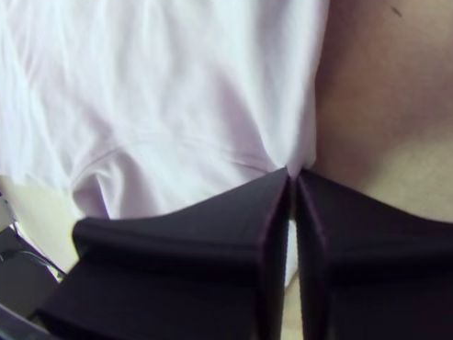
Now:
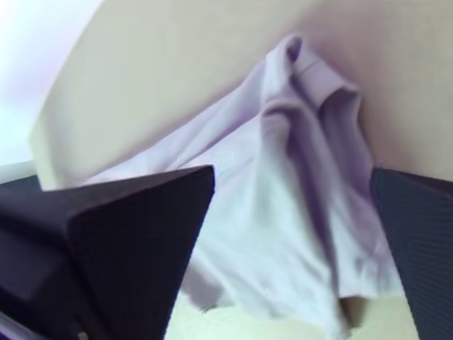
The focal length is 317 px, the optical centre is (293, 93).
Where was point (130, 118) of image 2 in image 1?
out of view
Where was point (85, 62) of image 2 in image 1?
out of view
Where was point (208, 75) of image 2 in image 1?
out of view
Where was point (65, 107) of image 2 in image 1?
out of view
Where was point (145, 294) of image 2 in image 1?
on the gripper
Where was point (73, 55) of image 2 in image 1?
out of view
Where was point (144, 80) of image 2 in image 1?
out of view
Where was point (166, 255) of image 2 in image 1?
on the gripper
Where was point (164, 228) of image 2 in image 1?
on the gripper
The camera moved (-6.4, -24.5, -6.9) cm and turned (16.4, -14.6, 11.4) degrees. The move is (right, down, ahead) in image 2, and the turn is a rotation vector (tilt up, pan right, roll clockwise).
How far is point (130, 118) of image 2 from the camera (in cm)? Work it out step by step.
Same point in image 1: out of view, so can't triangulate
Depth by eye ≈ 31.0 cm
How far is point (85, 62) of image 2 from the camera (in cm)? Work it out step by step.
Same point in image 1: out of view, so can't triangulate
Depth by eye ≈ 36.6 cm
